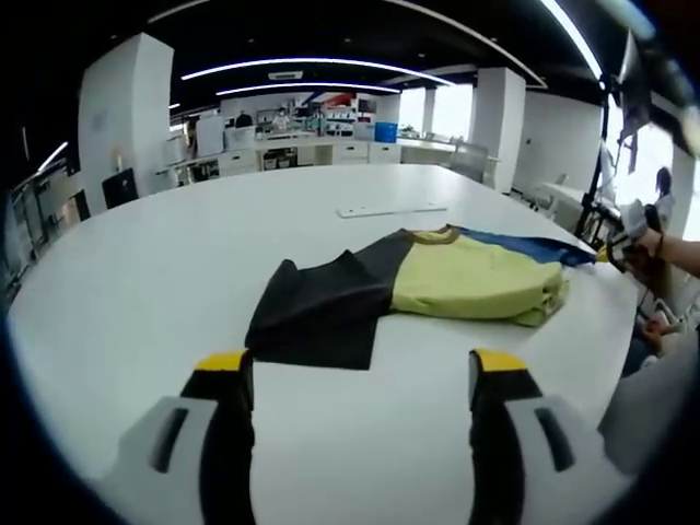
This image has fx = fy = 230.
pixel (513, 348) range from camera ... 22 cm
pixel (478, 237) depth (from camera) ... 44 cm
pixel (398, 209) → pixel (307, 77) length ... 625 cm
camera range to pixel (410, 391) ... 18 cm
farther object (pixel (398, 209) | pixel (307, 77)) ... pixel (307, 77)
